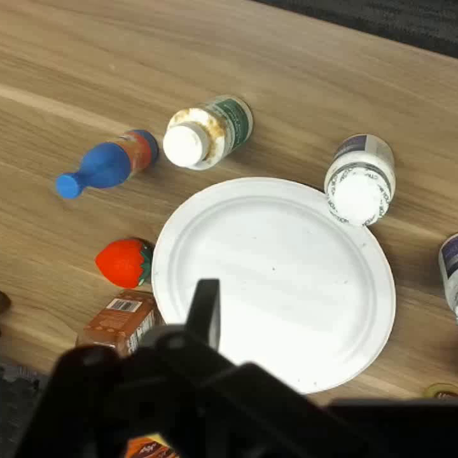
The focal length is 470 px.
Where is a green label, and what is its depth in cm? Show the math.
Pixel: (235, 121)
Edge pixels: (226, 99), (243, 141)
Apparent size = sqrt((243 - 226)**2 + (141 - 99)**2) = 45 px
Real size ~ 3.2 cm
Depth = focal length * real size / apparent size = 470 * 3.2 / 45 = 33.4 cm
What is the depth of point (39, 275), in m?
0.50
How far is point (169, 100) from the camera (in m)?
0.38
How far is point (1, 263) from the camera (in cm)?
50.5
